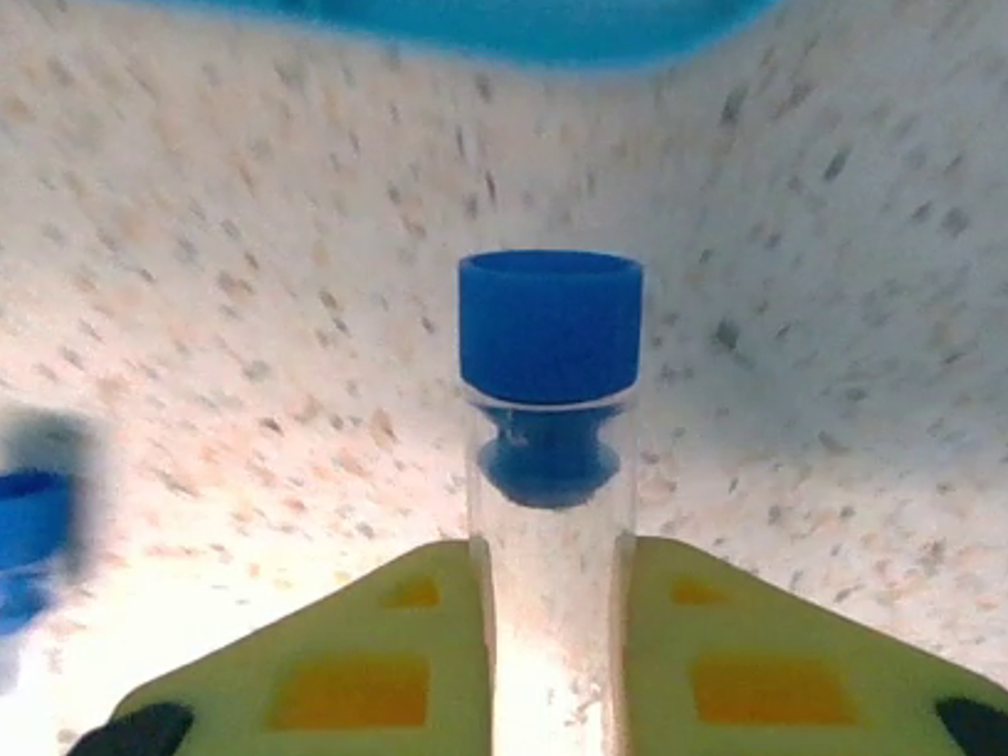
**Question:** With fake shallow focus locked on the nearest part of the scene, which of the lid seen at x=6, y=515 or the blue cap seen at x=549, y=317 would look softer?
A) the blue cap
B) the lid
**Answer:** B

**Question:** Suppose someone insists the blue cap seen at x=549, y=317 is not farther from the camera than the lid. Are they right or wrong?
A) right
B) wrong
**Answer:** A

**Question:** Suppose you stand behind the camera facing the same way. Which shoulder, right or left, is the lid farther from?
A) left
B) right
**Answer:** B

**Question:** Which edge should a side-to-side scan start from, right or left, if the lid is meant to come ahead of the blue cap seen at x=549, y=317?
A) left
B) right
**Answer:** A

